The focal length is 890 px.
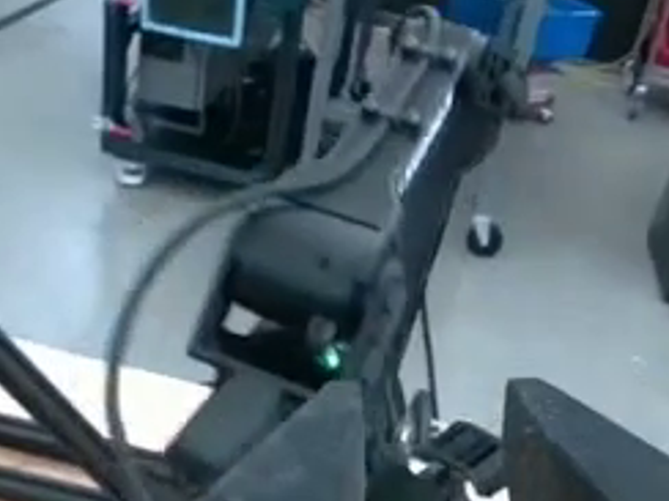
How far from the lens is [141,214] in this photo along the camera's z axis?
2724mm

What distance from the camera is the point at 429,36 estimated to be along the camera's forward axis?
0.514m

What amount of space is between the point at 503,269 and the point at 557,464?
277.8 centimetres

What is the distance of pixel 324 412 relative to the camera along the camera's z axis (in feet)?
0.301

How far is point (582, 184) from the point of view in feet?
11.429

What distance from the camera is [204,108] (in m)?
2.842

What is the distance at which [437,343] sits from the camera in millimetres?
2398

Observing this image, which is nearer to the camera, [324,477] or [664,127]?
[324,477]

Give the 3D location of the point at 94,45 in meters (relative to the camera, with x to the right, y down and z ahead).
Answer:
(-1.047, -0.898, 3.876)

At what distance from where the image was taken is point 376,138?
448 millimetres

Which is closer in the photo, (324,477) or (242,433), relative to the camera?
(324,477)

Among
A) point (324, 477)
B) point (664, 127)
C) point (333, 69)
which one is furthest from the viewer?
point (664, 127)

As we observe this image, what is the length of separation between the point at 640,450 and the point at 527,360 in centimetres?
239.4

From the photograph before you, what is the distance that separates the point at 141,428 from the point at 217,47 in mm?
2106

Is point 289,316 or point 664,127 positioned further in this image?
point 664,127

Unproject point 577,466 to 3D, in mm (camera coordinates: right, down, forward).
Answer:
(22, 20, 79)

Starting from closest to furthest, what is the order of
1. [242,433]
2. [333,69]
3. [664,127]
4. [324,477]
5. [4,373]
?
[324,477], [242,433], [4,373], [333,69], [664,127]

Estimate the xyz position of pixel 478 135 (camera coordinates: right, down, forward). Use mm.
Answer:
(90, -72, 553)

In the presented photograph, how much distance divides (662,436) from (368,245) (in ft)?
6.737

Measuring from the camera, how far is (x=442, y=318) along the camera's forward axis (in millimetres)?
2502

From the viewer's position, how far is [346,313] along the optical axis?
1.273 feet

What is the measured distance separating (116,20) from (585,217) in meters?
1.765

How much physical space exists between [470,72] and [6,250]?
2.171 metres
